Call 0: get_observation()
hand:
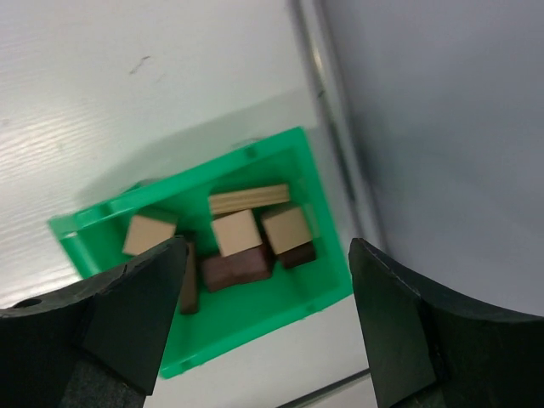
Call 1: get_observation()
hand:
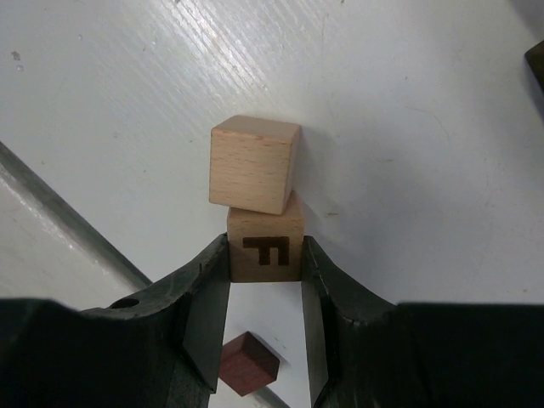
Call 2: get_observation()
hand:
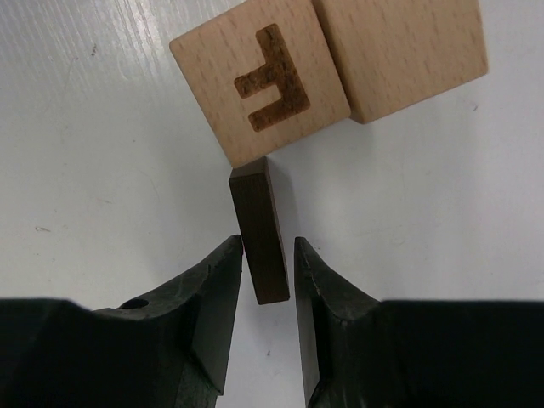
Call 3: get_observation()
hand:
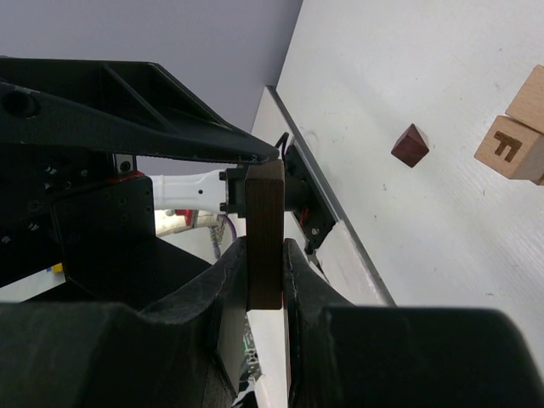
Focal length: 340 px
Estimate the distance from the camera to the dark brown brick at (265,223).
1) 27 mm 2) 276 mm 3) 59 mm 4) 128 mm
4
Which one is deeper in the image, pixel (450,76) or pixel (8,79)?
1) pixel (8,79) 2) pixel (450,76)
2
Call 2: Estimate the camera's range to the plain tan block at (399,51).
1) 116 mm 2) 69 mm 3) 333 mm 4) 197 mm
2
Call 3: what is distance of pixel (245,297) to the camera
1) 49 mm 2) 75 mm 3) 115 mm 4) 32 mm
3
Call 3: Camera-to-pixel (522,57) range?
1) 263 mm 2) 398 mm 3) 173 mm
1
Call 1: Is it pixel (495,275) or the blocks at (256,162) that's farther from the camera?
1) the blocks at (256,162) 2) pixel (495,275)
2
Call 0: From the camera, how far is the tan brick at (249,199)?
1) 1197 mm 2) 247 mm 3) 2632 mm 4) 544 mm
2
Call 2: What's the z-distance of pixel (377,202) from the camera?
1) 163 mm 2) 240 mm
1
